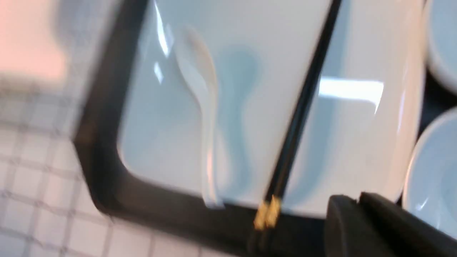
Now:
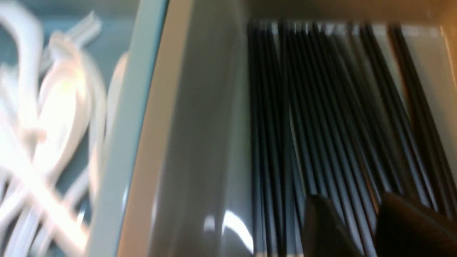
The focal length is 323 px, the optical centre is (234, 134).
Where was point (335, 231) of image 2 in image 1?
on the gripper
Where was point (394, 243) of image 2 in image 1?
on the gripper
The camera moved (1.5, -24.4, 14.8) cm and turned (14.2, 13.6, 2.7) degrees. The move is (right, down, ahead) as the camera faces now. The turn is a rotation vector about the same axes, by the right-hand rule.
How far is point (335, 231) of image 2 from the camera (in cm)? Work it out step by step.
Same point in image 1: it moves with the camera, so can't triangulate
Depth: about 9.0 cm
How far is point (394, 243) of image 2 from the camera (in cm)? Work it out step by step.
Same point in image 1: it moves with the camera, so can't triangulate
Depth: about 9.9 cm
